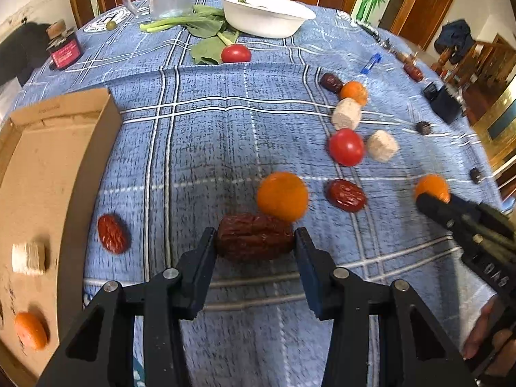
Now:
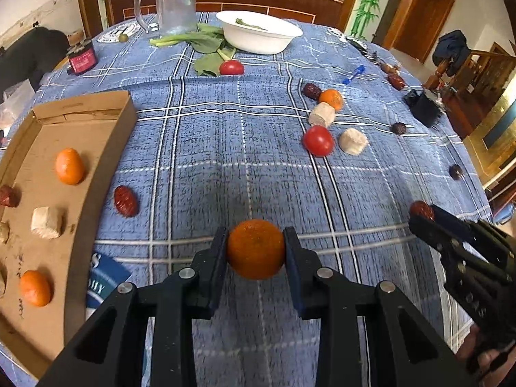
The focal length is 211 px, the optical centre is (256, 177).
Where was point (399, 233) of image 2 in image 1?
[428, 253]
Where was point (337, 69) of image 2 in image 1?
[353, 57]
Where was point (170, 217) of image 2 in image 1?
[169, 253]
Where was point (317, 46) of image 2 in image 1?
[329, 31]
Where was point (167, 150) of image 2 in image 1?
[159, 162]
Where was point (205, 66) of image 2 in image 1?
[204, 52]
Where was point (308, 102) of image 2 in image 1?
[328, 96]
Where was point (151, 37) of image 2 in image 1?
[142, 22]
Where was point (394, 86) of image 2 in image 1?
[411, 77]
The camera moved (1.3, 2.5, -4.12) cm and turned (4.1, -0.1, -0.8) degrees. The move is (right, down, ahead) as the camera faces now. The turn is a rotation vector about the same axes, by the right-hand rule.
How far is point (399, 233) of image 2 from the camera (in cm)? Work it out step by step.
Match in image 1: (428, 253)
Lens distortion: too large to triangulate
Estimated depth ≈ 17.3 cm
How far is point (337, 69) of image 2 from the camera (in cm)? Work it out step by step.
Match in image 1: (353, 57)
Lens distortion: too large to triangulate
Estimated depth ≈ 32.8 cm
